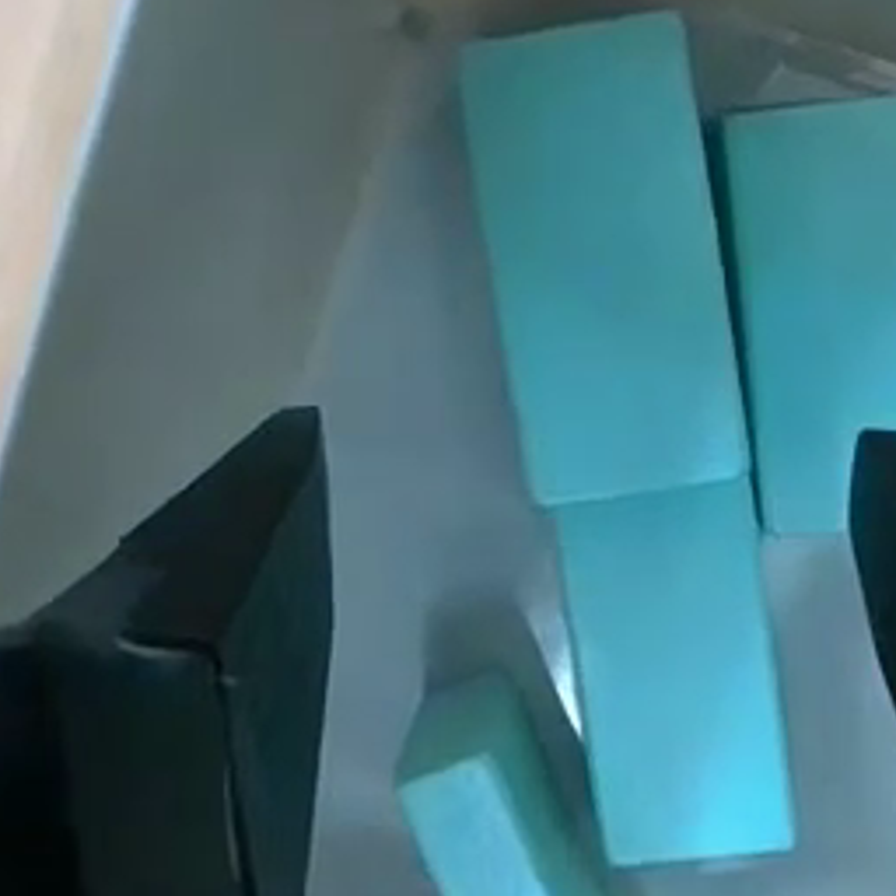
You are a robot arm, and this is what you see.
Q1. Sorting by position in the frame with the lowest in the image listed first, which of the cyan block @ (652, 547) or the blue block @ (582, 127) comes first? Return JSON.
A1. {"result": "the cyan block"}

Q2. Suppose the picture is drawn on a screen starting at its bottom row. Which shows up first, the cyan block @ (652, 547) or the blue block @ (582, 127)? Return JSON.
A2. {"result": "the cyan block"}

